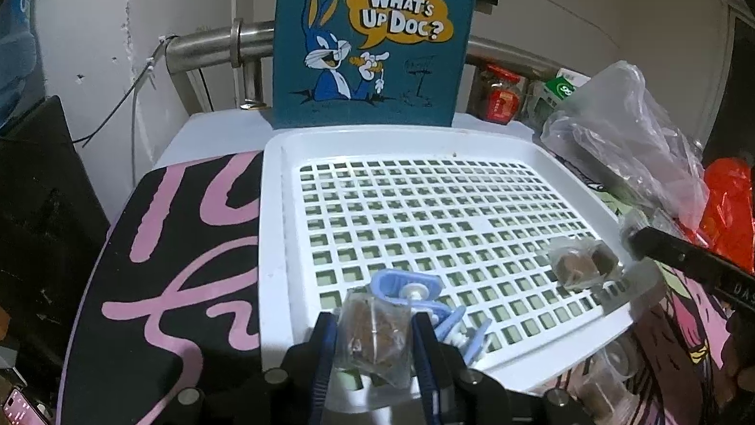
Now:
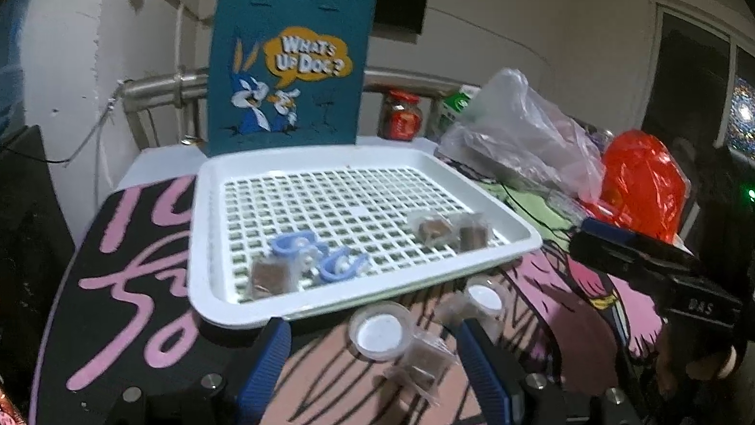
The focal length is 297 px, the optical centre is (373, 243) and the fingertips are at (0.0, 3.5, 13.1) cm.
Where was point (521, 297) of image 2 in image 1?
[640, 353]
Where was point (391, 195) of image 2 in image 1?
[511, 201]
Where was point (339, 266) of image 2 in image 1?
[472, 323]
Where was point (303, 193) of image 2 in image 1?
[406, 190]
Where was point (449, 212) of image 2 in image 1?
[575, 233]
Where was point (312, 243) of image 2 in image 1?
[432, 290]
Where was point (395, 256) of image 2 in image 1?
[533, 300]
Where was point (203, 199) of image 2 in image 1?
[272, 191]
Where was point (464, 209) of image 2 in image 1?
[588, 230]
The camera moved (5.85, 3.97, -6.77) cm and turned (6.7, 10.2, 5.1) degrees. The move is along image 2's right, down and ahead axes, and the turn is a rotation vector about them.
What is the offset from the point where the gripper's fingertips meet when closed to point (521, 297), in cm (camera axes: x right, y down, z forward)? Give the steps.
In image 1: (640, 353)
Lens distortion: too large to triangulate
Depth by eye ≈ 24.9 cm
Right of the camera ≈ 13.8 cm
Down from the camera ≈ 5.1 cm
Offset = (right, down, depth) - fingertips = (13.8, 5.1, 24.9) - (0.0, 3.5, 13.1) = (13.8, 1.6, 11.8) cm
Between the fingers? no
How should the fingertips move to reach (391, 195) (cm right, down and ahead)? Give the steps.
In image 1: (511, 201)
Lens distortion: too large to triangulate
Depth by eye ≈ 34.7 cm
Right of the camera = (x - centre x) × depth / focal length = (391 - 373) × 34.7 / 297 = 2.1 cm
Down from the camera = (y - centre y) × depth / focal length = (195 - 243) × 34.7 / 297 = -5.6 cm
Offset = (right, down, depth) - fingertips = (2.1, -5.6, 34.7) - (0.0, 3.5, 13.1) = (2.1, -9.1, 21.6) cm
Between the fingers? no
